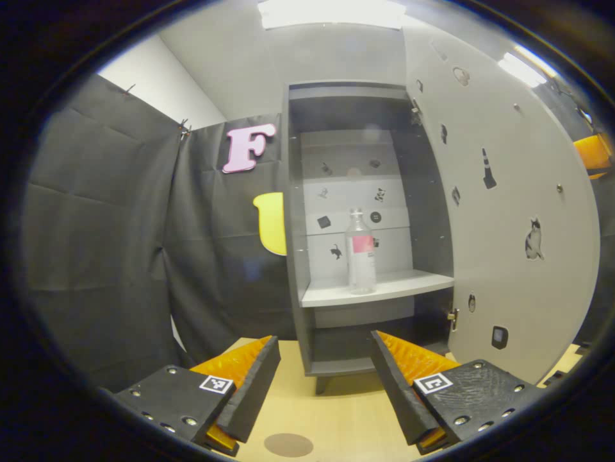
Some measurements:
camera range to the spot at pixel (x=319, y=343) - 26.1 inches
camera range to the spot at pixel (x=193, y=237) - 45.2 inches
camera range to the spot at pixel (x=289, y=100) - 24.0 inches
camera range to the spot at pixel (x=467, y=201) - 15.2 inches
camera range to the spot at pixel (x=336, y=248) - 35.5 inches
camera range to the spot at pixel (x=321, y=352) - 23.2 inches
